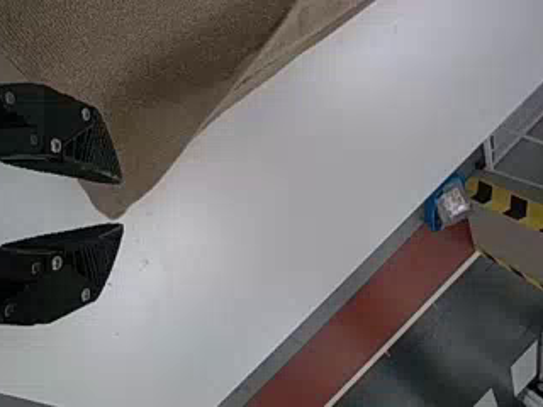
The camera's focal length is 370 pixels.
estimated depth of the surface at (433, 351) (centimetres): 347.1
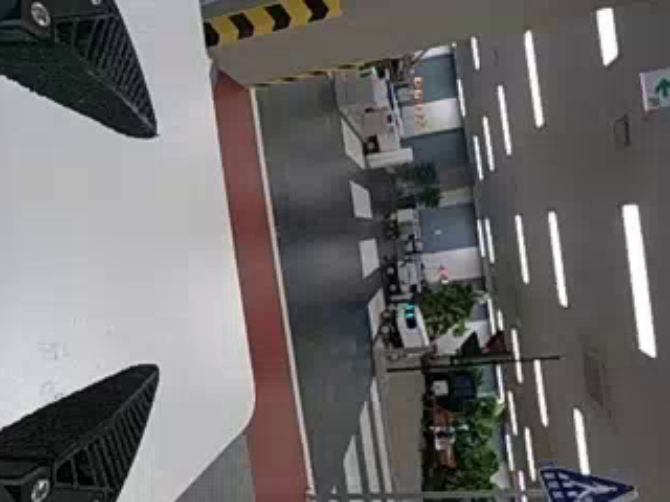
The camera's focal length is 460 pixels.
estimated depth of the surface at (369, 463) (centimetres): 517.8
